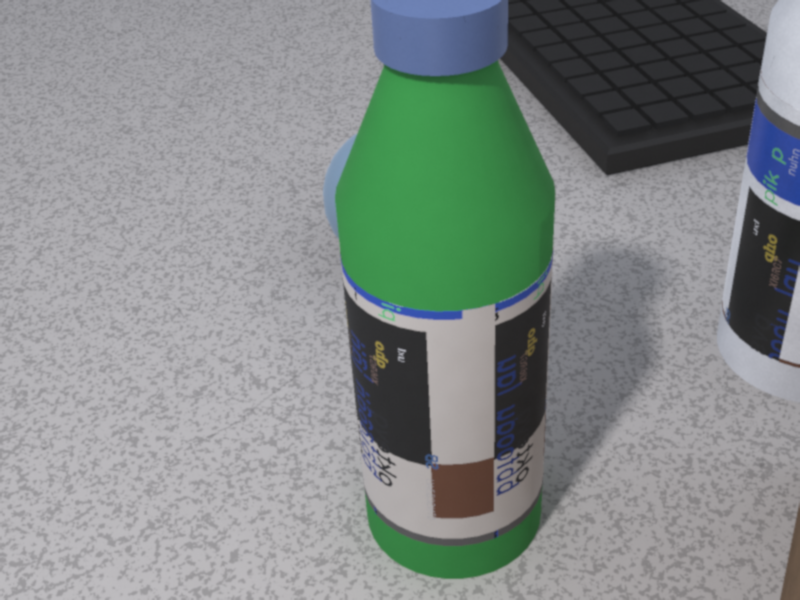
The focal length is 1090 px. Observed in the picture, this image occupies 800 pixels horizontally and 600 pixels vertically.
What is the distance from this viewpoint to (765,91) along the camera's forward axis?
0.33 meters

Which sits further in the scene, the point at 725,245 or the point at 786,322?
the point at 725,245

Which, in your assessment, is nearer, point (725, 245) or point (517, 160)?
point (517, 160)

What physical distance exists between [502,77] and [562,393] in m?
0.16

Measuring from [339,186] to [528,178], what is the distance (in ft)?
0.15

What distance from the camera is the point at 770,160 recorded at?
33.2 centimetres

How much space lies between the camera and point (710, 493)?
340mm

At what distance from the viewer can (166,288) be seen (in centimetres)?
43.9

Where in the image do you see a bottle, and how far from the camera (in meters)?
(447, 292), 0.255 meters

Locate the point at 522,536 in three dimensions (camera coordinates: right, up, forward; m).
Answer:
(0.036, -0.069, 0.321)

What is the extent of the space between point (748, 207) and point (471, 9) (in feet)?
0.52

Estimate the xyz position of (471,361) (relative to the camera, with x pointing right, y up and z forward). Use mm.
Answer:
(18, -15, 268)

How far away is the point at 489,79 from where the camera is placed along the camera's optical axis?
24.2cm

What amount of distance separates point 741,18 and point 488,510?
0.38m

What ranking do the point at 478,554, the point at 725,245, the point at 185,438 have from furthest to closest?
the point at 725,245, the point at 185,438, the point at 478,554

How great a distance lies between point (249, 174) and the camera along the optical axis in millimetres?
505

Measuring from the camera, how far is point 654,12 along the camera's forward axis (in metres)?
0.59

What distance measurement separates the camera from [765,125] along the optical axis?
1.086ft
